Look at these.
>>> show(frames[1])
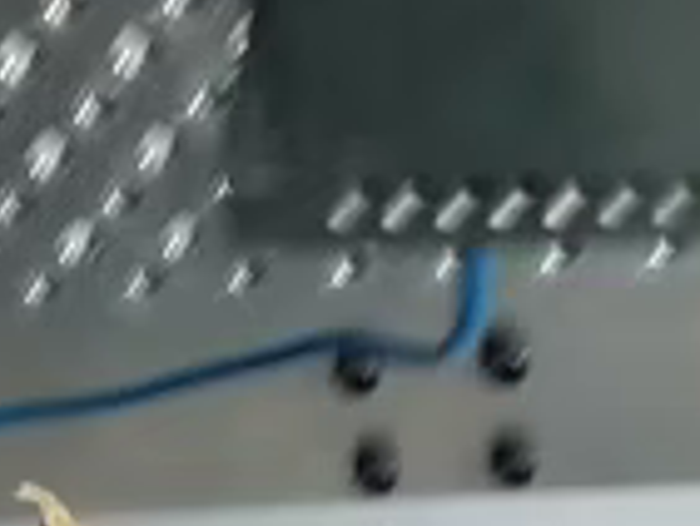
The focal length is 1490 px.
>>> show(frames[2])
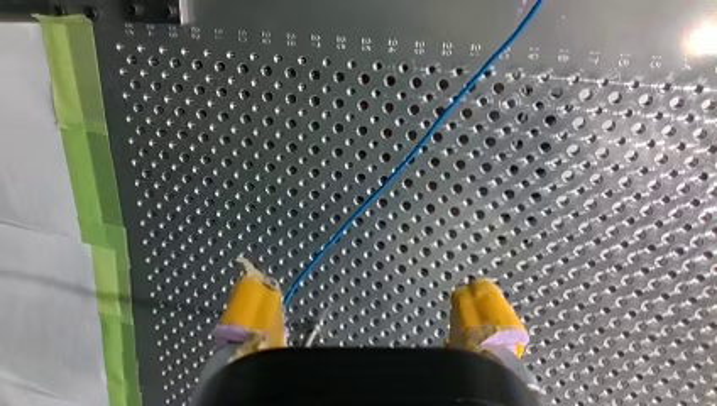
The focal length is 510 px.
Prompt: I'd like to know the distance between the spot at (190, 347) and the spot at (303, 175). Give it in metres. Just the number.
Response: 0.242

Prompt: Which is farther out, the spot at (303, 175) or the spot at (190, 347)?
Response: spot at (190, 347)

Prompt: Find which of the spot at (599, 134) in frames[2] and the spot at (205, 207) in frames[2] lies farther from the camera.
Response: spot at (205, 207) in frames[2]

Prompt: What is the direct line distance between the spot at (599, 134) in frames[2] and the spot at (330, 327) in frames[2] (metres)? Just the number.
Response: 0.287

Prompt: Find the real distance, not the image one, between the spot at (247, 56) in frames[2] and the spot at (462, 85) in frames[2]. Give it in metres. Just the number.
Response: 0.170

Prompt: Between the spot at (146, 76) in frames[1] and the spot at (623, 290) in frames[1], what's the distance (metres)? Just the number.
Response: 0.098

